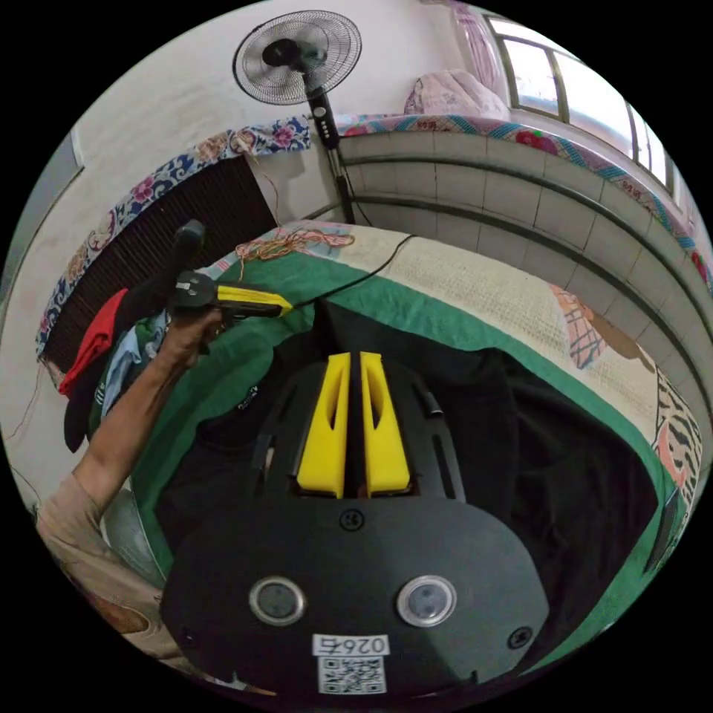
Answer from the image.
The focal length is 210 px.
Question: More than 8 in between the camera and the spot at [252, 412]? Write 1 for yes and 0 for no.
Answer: 1

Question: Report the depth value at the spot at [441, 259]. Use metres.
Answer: Maybe 0.433 m.

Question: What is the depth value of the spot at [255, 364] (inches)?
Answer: It's 14.9 in away.

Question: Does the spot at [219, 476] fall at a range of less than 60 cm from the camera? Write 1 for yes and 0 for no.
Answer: 1

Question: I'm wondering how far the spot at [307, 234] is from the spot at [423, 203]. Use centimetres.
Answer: The distance is about 63.4 cm.

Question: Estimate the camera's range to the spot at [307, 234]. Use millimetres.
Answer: Approximately 615 mm.

